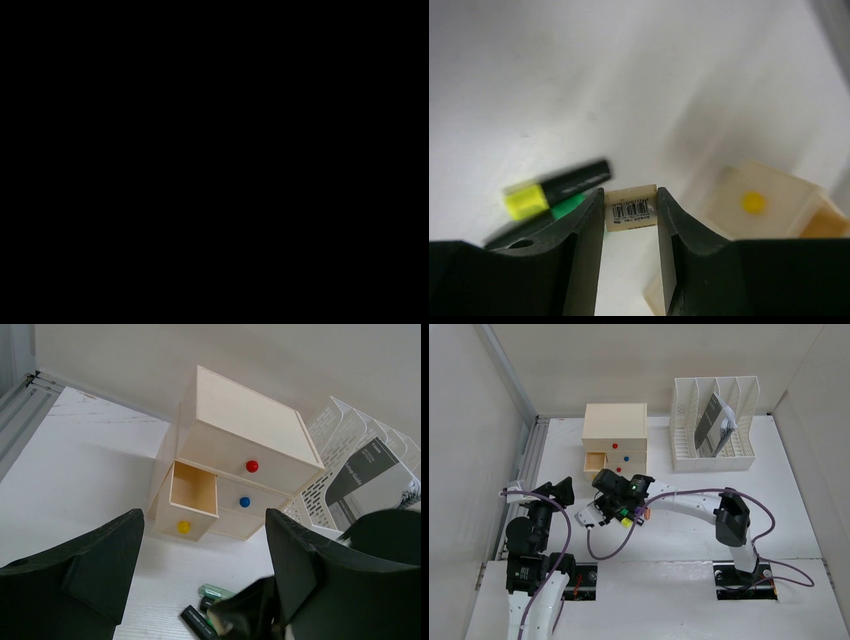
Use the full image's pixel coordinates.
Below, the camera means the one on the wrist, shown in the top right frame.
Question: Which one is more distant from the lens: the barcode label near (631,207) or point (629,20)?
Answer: point (629,20)

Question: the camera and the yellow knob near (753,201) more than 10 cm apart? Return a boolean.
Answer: true

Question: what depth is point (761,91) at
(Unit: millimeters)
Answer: 354 mm

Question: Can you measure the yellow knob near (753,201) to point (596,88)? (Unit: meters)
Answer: 0.176 m

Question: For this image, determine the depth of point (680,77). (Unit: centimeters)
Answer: 28.9 cm

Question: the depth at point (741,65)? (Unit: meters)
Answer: 0.322 m

